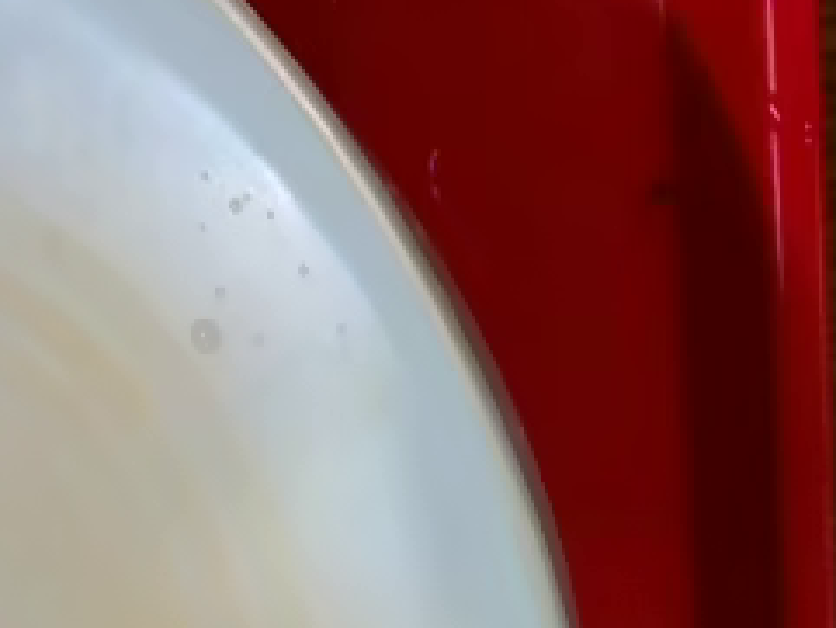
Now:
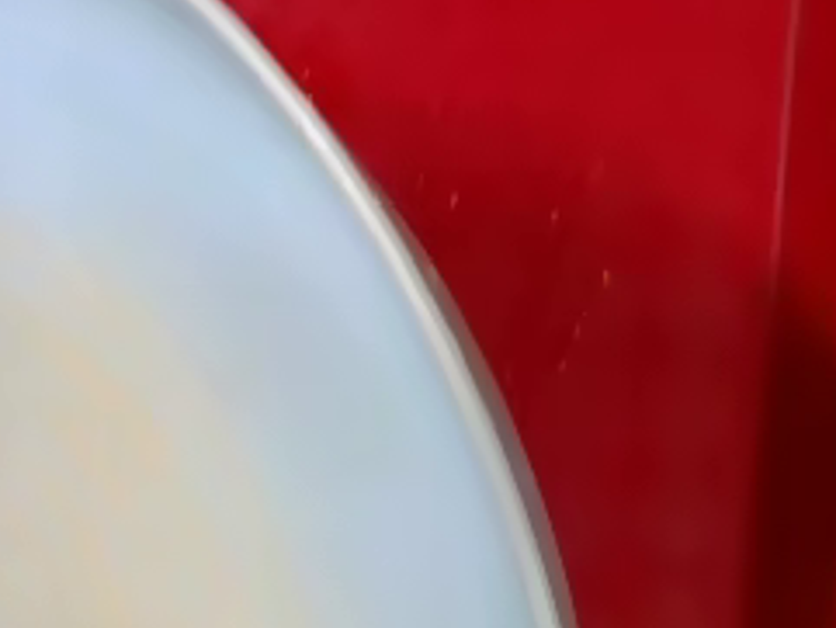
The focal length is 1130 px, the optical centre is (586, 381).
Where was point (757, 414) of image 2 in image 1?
[681, 361]
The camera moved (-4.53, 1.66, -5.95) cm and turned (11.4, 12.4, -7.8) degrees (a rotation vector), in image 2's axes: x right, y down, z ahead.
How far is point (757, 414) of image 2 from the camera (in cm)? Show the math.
In image 1: (681, 361)
Lens distortion: small
Corrected for the turn = (681, 361) rotated by (-11.4, -12.4, 7.8) degrees = (421, 585)
Parallax in x = 421 - 757 = -336 px
Pixels from centre = 421 - 586 = -165 px
Depth = (focal length × move right - pixels from centre × move ahead) / parallax = (1130 × (-4.53) - (-165) × (-5.95)) / (-336) = (-5118.9 - 981.75) / (-336) = -6100.65 / (-336) = 18.2 cm
